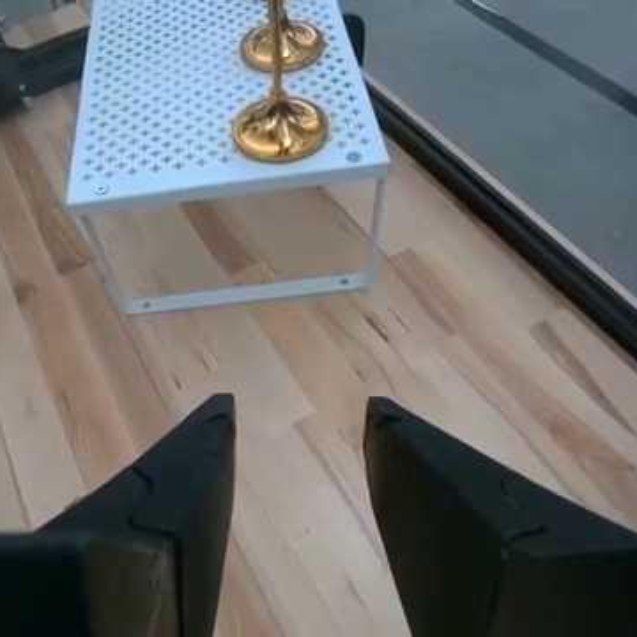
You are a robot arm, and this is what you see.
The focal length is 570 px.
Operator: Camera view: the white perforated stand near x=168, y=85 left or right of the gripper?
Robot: left
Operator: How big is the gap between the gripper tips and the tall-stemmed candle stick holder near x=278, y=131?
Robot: 31.4 centimeters
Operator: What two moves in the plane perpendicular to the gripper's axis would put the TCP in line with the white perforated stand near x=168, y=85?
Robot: left by 7.2 centimeters, then up by 7.1 centimeters
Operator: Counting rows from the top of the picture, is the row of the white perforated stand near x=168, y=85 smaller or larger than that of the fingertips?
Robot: smaller
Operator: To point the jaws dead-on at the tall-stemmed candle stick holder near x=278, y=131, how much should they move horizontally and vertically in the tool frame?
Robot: right by 1.1 centimeters, then up by 4.0 centimeters
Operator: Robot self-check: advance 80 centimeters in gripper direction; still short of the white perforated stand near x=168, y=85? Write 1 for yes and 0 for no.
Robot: 0
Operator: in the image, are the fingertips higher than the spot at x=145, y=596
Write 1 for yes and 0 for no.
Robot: 1
